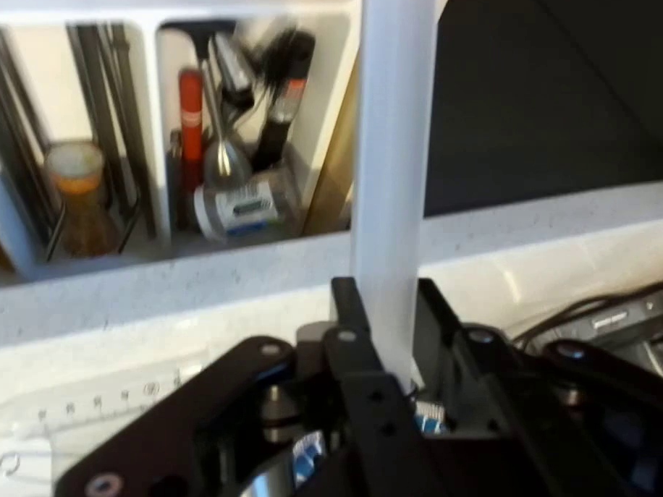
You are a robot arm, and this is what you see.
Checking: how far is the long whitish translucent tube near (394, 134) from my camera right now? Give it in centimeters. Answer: 16 cm
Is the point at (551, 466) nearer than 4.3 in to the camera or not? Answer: Yes
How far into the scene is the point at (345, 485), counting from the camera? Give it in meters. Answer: 0.08 m
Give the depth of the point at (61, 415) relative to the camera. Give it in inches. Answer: 13 in
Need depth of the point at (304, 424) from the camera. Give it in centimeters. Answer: 12 cm
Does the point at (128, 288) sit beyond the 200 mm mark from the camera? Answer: Yes
